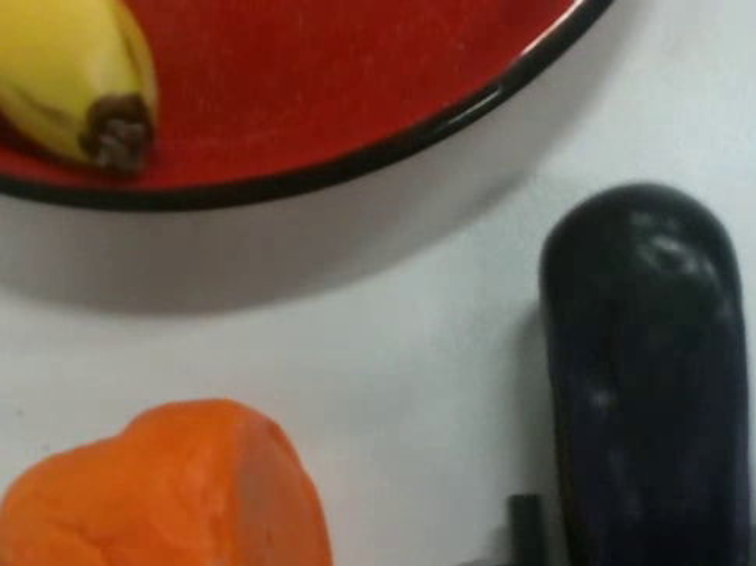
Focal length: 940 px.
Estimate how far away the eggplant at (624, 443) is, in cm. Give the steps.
True size ≈ 3.6 cm
Edge pixels: (557, 450), (748, 431)
Size in the image = sqrt((748 - 557)^2 + (450 - 431)^2) = 192 px
Depth = focal length * true size / size in the image = 940 * 3.6 / 192 = 17.6 cm
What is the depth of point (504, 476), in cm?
21.8
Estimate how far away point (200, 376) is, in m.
0.222
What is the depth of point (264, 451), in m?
0.186
